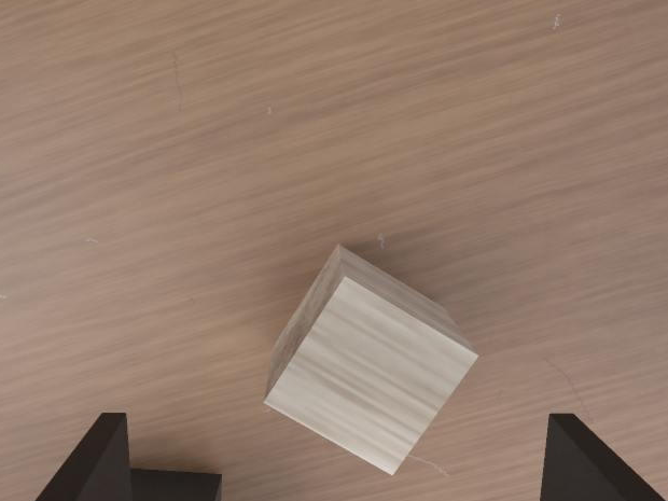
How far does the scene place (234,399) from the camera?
187 millimetres

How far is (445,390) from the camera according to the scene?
0.481ft

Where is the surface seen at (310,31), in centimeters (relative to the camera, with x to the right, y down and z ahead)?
(-0.7, -6.3, 16.5)

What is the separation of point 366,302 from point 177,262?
6.8 centimetres

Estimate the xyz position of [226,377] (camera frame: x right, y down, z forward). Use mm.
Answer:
(-35, 42, 186)

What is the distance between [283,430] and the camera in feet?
0.625

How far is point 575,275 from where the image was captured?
0.599ft

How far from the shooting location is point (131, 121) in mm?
168

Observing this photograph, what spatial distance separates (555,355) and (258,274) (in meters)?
0.098

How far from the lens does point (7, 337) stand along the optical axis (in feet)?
0.591

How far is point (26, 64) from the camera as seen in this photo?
0.535 feet

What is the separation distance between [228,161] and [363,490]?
11.9cm

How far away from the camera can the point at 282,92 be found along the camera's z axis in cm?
16.8

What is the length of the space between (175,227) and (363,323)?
70mm

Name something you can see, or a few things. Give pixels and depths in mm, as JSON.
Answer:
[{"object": "block", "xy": [366, 361], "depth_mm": 144}]
